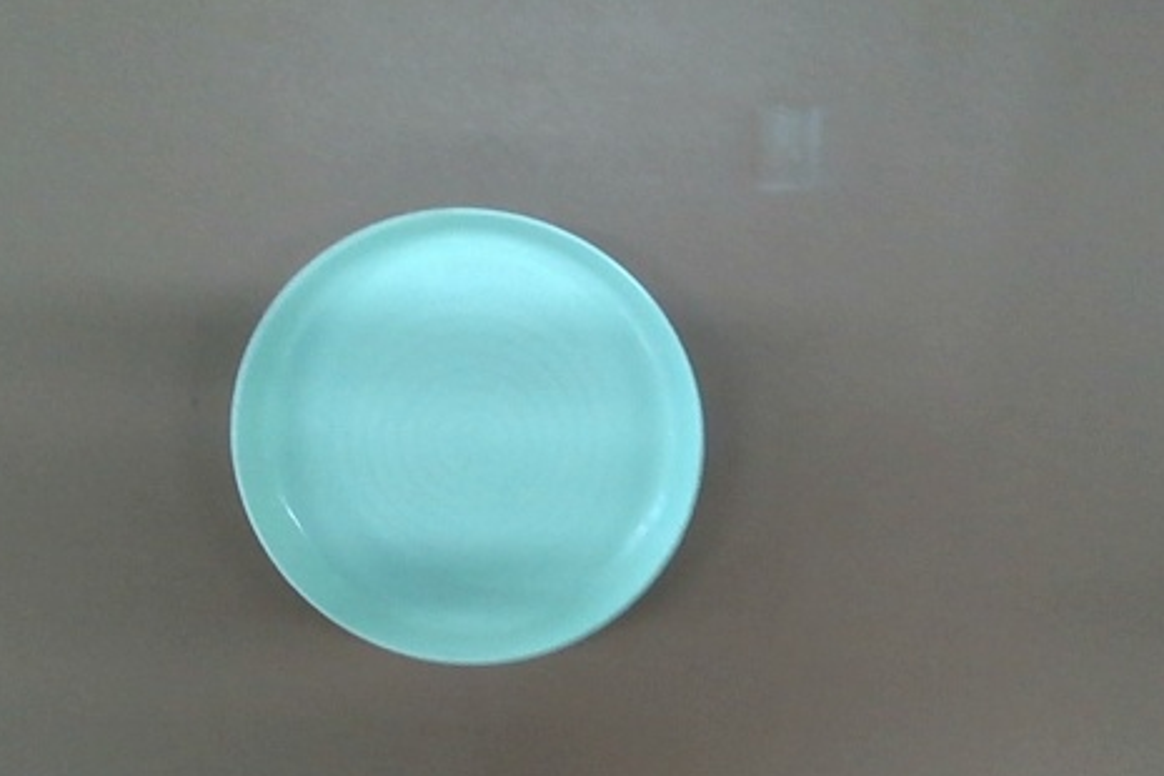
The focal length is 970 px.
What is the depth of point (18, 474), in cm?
39.3
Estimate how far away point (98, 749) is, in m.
0.437
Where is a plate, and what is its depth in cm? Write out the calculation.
Pixel: (466, 416)
Endpoints: (231, 435), (702, 435)
Apparent span = 702 − 231 = 471 px
Real span ≈ 18.5 cm
Distance from the camera = focal length × real span / apparent span = 970 × 18.5 / 471 = 38.1 cm
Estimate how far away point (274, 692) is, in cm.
43.2
